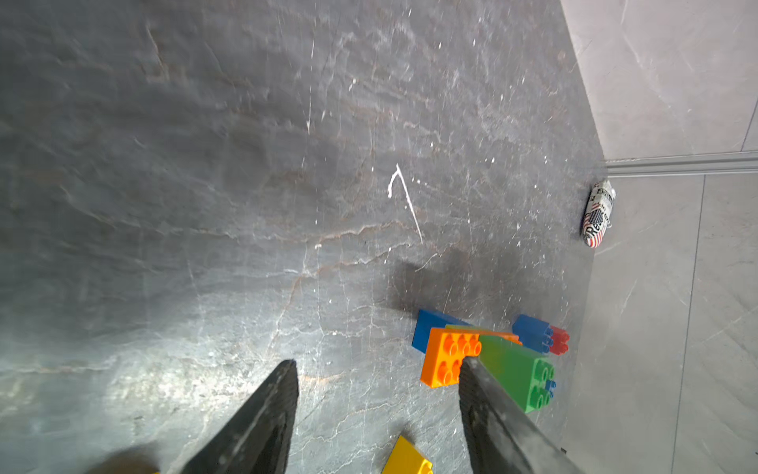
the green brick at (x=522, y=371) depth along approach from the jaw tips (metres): 0.052
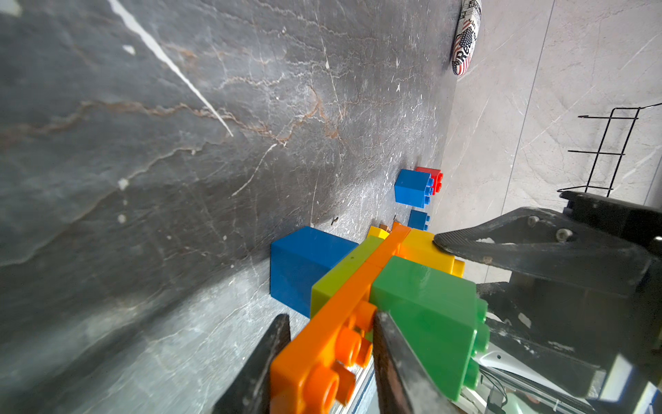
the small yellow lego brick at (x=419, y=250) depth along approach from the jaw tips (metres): 0.043
